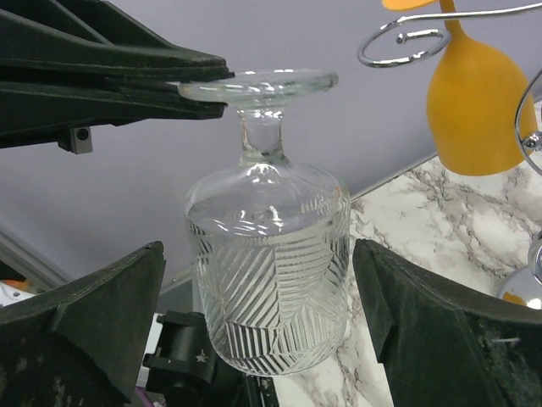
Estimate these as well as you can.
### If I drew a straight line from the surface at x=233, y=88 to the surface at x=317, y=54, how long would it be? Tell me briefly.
About 45.9 cm.

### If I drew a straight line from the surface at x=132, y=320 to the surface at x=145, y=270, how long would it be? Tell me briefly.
About 1.9 cm.

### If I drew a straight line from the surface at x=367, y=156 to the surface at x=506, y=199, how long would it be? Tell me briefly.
About 23.8 cm.

